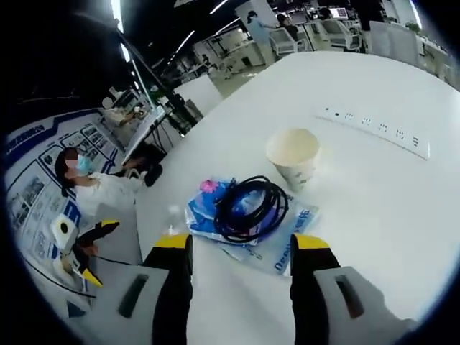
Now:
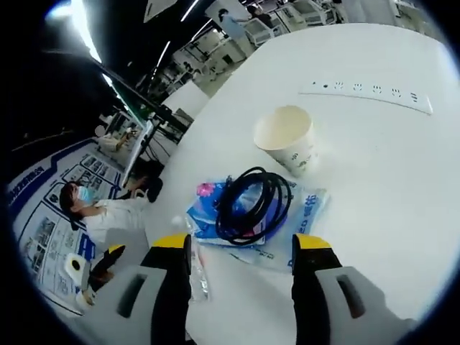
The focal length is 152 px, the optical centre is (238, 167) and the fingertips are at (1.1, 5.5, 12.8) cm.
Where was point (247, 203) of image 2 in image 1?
[248, 207]
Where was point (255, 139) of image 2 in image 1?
[267, 152]
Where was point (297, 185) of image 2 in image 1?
[294, 198]
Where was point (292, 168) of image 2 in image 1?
[294, 184]
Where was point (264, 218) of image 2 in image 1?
[261, 223]
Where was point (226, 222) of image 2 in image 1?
[225, 220]
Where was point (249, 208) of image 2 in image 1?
[249, 211]
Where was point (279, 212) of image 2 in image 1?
[275, 220]
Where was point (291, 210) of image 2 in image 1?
[285, 220]
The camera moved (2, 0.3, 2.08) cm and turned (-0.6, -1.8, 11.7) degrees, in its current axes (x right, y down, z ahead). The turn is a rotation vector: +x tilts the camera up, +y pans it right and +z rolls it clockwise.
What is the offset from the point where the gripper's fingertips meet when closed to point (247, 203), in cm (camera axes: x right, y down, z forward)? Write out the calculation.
In image 1: (248, 207)
Lens distortion: small
With the camera's turn undone = (248, 207) rotated by (0.6, 1.8, -11.7) degrees = (261, 202)
Shift in x = 261 - 247 = 14 px
Pixels from centre = 261 - 238 = 23 px
Depth = (focal length * move right - pixels from centre * move ahead) / shift = (152 * 2 - 23 * 2.08) / 14 = (304 - 47.84) / 14 = 256.16 / 14 = 18.3 cm
Right of the camera = (x - centre x) * depth / focal length = (247 - 238) * 18.3 / 152 = 1.1 cm
Down from the camera = (y - centre y) * depth / focal length = (203 - 167) * 18.3 / 152 = 4.3 cm
Offset = (right, down, depth) - fingertips = (1.1, 4.3, 18.3) - (1.1, 5.5, 12.8) = (0.0, -1.2, 5.5) cm
Would closing now pinch that exact spot? no
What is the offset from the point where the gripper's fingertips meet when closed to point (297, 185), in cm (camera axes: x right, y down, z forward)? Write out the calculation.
In image 1: (294, 198)
Lens distortion: small
With the camera's turn undone = (294, 198) rotated by (0.6, 1.8, -11.7) degrees = (304, 184)
Shift in x = 304 - 297 = 7 px, too small to triangulate
Depth by eye ≈ 19.3 cm
Right of the camera ≈ 7.9 cm
Down from the camera ≈ 2.4 cm
Offset = (right, down, depth) - fingertips = (7.9, 2.4, 19.3) - (1.1, 5.5, 12.8) = (6.8, -3.1, 6.5) cm
Would closing now pinch that exact spot? no
